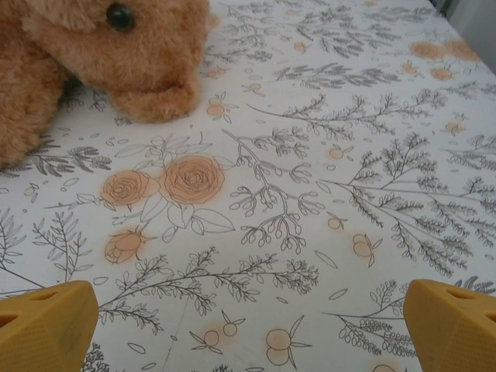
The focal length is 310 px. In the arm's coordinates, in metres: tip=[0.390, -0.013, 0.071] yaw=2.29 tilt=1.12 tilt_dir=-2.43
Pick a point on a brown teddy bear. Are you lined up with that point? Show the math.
Brown teddy bear: pixel (135, 49)
Where the gripper would land if it went straight down: (249, 337)
Offset right in the picture ≈ -0.073 m
Offset up in the picture ≈ 0.154 m
Picture right, in the arm's axes = (cos(yaw), sin(yaw)) = (cos(2.29), sin(2.29)) = (-0.659, 0.752)
Picture up, in the arm's axes = (-sin(yaw), cos(yaw)) = (-0.752, -0.659)
Move = offset right * picture right + offset up * picture up = -0.073 * (-0.659, 0.752) + 0.154 * (-0.752, -0.659) = (-0.068, -0.156) m
Target = tip + move = (0.390, -0.013) + (-0.068, -0.156) = (0.322, -0.169) m
Length of the move = sqrt((-0.068)^2 + (-0.156)^2) = 0.170 m
Lined up (within 0.02 m)? 0.170 >= 0.02, so no
